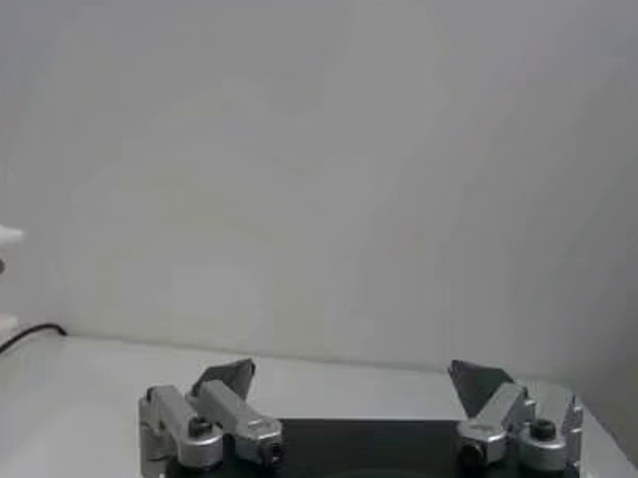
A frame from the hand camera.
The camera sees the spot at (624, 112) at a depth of 55 cm.
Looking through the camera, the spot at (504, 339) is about 60 cm away.
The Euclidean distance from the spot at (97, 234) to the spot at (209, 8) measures 30 cm.
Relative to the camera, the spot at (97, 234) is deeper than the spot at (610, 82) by 12 cm.
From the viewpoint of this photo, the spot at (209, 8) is 61 cm away.
